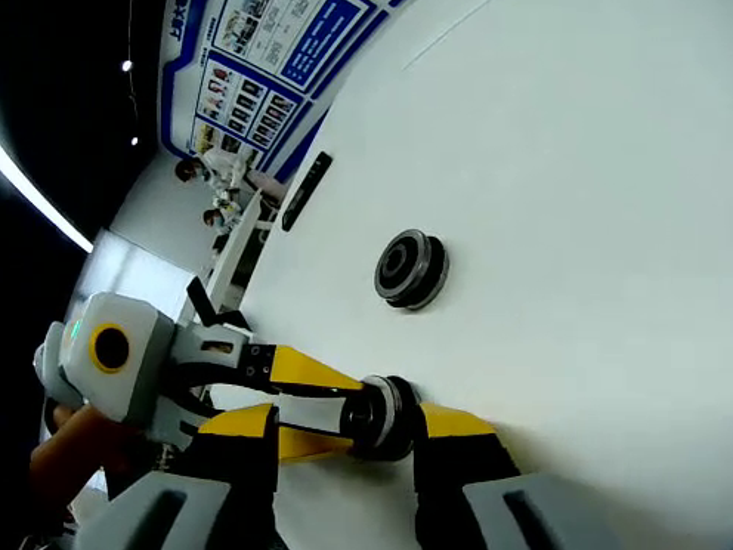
Who's farther from the camera here, the counter at (606, 191) or the spot at pixel (522, 237)?
The spot at pixel (522, 237).
Who's farther from the camera here, the spot at pixel (92, 250) or the spot at pixel (113, 401)?
The spot at pixel (92, 250).
Who's farther from the camera here, the spot at pixel (266, 225) or the metal wheel at (386, 416)?
The spot at pixel (266, 225).
